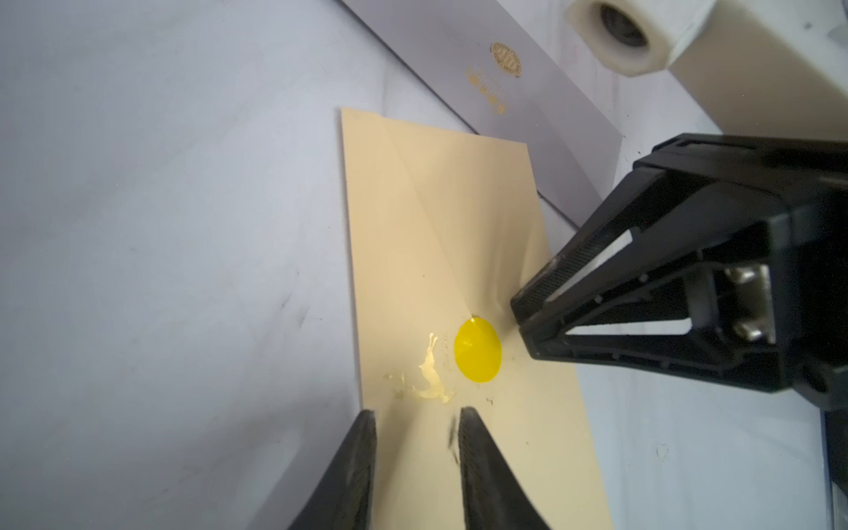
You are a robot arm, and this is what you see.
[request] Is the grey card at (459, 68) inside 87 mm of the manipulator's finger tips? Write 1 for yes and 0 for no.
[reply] 0
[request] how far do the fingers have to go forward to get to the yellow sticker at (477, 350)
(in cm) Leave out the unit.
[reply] 3.8
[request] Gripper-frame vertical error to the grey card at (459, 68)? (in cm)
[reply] up: 10.2
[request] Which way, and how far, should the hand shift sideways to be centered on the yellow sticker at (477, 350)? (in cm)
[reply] right: 2.5
